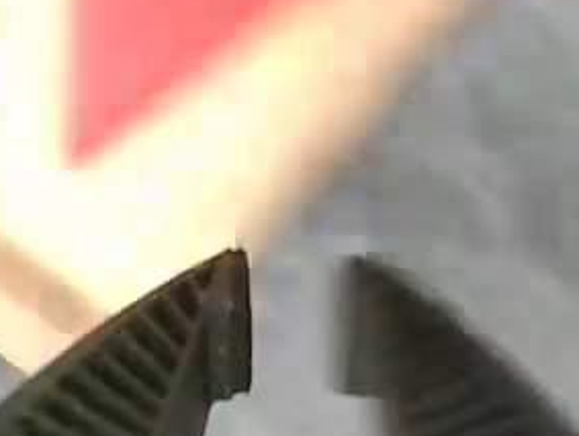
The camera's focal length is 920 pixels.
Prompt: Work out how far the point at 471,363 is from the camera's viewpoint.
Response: It's 0.11 m away.

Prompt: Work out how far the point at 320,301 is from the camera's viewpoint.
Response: It's 0.16 m away.

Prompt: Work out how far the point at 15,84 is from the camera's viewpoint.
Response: It's 0.14 m away.

